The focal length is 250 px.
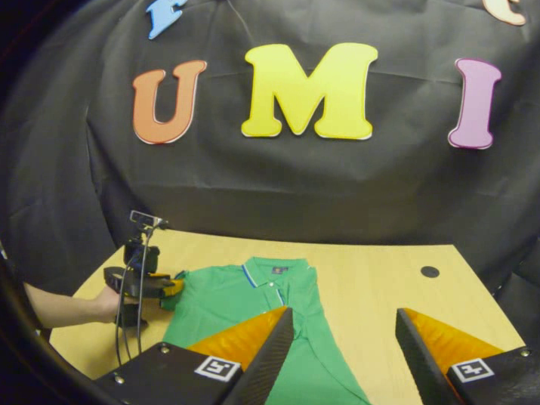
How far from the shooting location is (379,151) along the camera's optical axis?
22.79 inches

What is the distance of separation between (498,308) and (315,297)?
439 millimetres

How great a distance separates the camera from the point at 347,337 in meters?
0.367

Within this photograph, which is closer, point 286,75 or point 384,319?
point 384,319

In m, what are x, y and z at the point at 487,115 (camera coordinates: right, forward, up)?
(0.586, 0.426, 0.300)

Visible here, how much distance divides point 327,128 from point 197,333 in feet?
2.071

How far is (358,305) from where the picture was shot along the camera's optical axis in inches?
17.36

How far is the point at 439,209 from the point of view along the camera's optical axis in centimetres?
58.1

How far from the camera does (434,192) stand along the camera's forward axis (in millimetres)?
568

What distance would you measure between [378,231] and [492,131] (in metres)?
0.509

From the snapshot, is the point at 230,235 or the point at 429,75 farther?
the point at 230,235

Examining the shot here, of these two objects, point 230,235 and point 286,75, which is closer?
point 286,75

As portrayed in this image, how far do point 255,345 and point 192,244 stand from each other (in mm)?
715

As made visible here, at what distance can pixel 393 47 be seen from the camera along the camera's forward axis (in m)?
0.464

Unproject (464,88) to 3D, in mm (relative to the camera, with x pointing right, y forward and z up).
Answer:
(500, 428, 379)

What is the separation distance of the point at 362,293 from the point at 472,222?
1.540 feet

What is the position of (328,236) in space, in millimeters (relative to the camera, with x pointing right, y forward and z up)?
(180, 721, -119)

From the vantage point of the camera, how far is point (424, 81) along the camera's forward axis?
471mm

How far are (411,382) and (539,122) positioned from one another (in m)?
0.916

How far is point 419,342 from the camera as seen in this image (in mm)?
80

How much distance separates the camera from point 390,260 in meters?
0.580
